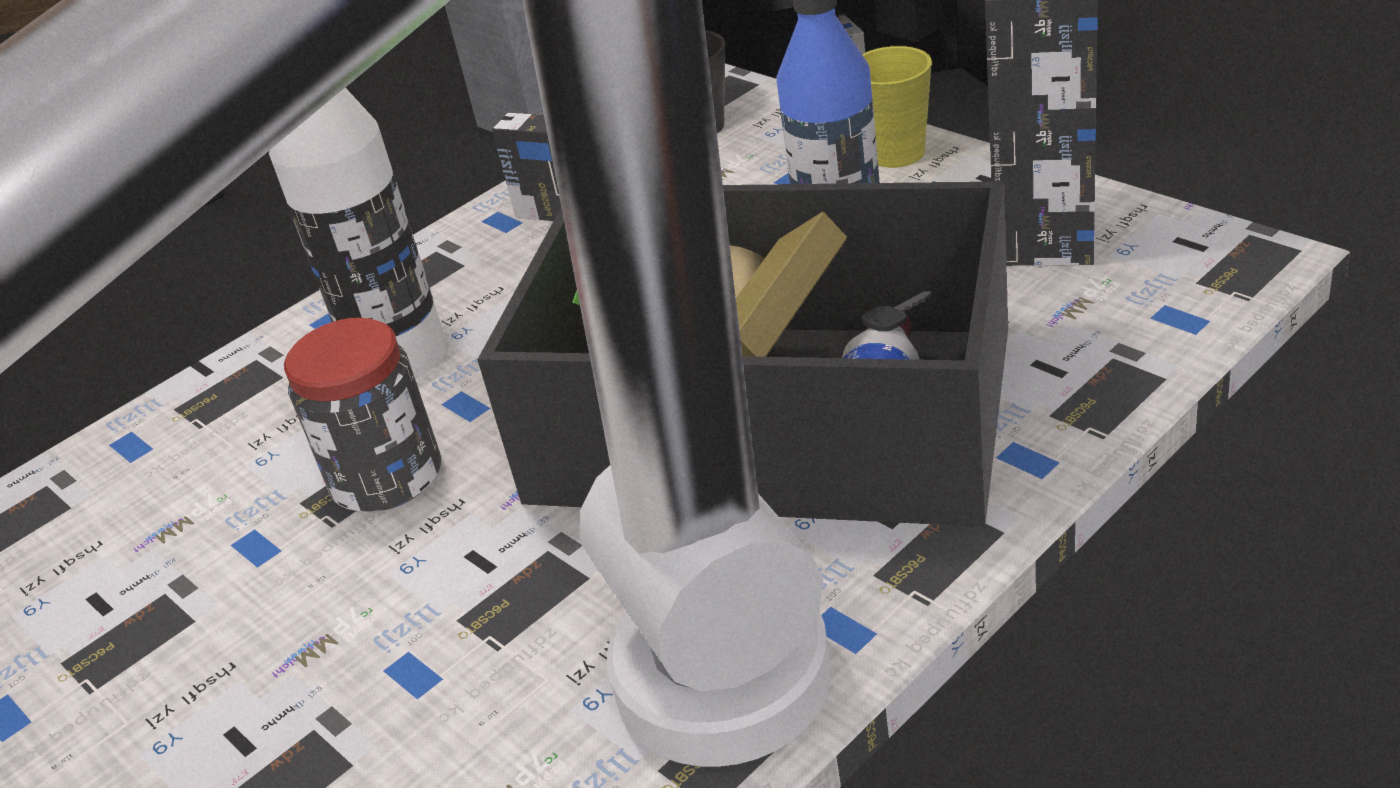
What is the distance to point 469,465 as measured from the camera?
3.323 ft

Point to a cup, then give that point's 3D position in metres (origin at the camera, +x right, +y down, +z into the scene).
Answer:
(899, 103), at (0.160, -0.234, 1.193)

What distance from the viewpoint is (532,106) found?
2777 millimetres

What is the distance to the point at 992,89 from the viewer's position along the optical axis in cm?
101.4

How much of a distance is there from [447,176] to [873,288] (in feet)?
6.218

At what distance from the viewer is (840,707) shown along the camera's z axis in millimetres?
802

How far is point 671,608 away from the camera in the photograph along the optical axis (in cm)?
70.5

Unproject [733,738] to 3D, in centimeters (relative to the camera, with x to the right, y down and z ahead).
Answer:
(1.7, 17.8, 76.5)

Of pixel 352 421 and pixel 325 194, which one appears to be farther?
pixel 325 194

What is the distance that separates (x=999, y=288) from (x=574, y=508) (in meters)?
0.309

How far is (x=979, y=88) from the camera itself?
2758 mm

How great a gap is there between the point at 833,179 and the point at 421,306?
315mm

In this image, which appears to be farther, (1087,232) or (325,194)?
(1087,232)

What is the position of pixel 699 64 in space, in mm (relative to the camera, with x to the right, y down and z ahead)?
(0, -131, 589)

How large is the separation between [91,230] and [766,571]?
15.38 inches

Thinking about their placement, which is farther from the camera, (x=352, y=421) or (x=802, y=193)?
(x=802, y=193)

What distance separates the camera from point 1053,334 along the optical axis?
3.376 feet

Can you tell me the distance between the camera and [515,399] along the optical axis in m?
0.914
